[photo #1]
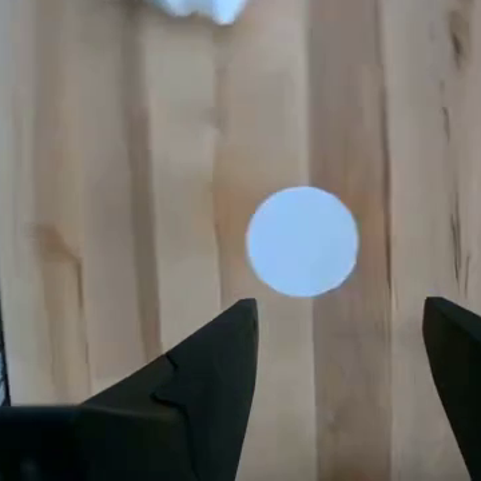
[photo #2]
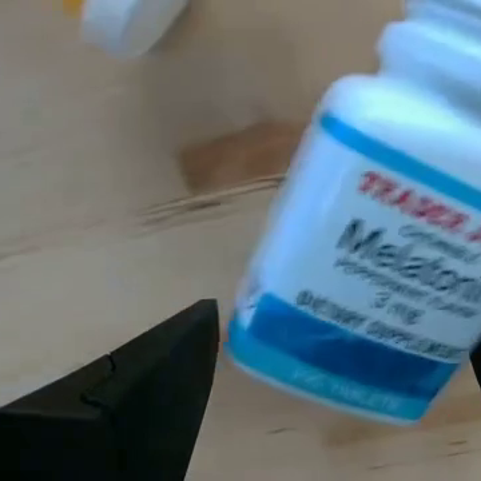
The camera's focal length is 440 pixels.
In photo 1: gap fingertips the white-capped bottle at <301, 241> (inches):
3
